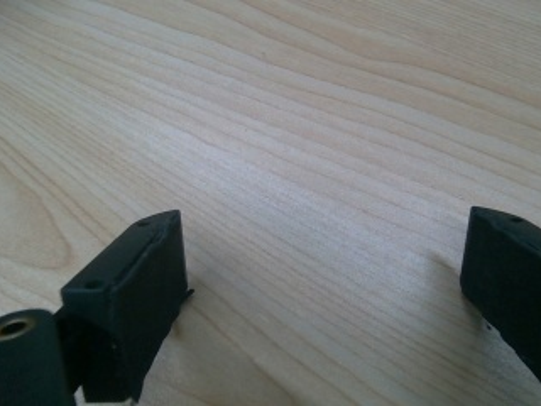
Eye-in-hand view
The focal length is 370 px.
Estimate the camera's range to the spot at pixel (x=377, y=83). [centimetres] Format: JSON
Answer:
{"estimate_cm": 14.0}
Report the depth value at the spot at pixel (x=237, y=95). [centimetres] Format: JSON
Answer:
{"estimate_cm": 14.0}
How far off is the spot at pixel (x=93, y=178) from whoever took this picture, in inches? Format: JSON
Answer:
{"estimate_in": 4.9}
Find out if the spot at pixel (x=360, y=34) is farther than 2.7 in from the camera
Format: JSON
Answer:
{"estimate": true}
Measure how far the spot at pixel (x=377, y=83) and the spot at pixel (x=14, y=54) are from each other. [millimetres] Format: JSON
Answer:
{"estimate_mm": 149}
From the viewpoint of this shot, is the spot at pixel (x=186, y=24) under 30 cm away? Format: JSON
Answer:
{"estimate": true}
